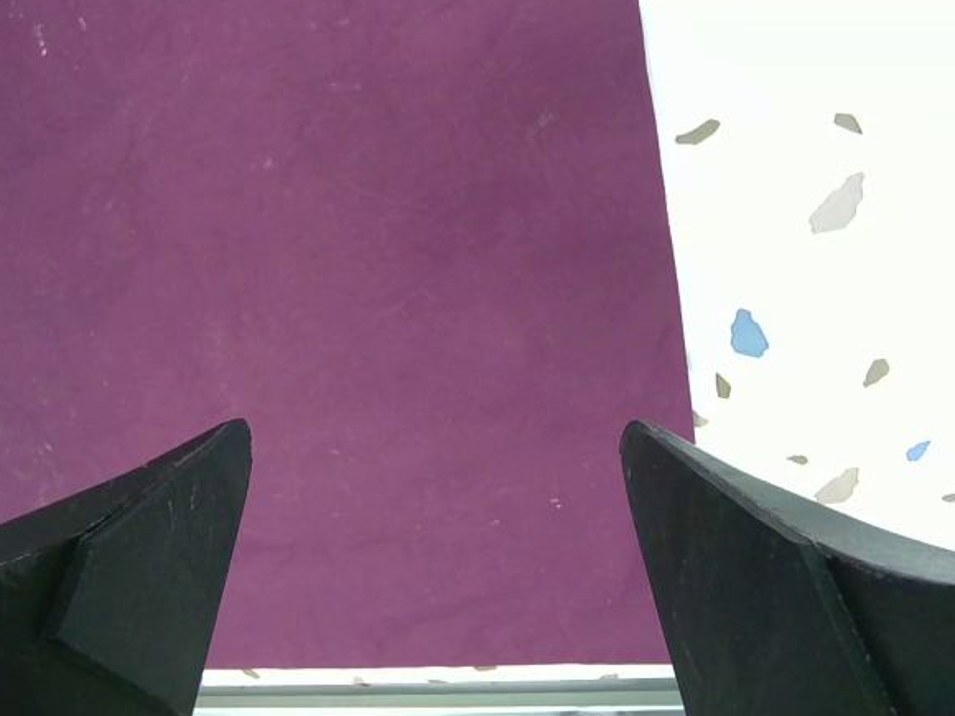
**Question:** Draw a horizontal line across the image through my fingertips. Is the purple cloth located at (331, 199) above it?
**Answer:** yes

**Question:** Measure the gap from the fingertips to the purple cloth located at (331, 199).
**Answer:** 12.9 cm

